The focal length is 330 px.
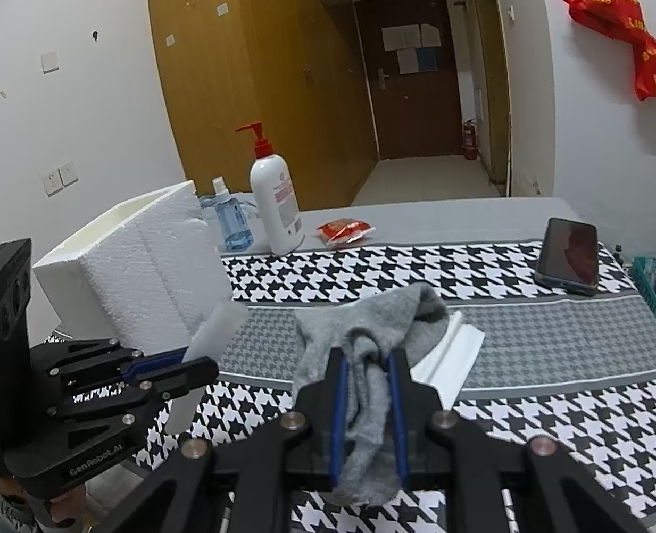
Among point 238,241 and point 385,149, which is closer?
point 238,241

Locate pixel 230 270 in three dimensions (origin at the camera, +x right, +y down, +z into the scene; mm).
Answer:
(-153, 6, 496)

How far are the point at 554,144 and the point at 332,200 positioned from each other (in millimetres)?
1590

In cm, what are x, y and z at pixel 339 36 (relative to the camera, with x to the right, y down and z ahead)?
(4.2, -212.8, 248.3)

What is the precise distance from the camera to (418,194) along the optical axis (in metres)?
2.660

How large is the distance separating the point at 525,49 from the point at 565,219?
4.346 feet

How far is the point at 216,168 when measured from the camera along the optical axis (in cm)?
164.7

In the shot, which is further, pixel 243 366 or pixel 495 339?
pixel 243 366

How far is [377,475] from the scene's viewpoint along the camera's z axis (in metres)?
0.092

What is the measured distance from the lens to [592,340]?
217 mm

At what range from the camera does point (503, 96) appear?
2.098 m

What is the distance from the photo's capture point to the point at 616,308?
0.769ft

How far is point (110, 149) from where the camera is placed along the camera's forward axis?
3.974ft

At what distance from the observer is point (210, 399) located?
0.278m

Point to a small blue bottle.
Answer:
[230,225]

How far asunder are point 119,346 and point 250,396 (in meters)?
0.129

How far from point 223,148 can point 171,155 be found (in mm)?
330

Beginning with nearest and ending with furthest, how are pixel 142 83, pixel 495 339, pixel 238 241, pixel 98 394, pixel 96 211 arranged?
pixel 495 339, pixel 98 394, pixel 238 241, pixel 96 211, pixel 142 83

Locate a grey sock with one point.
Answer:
(366, 353)
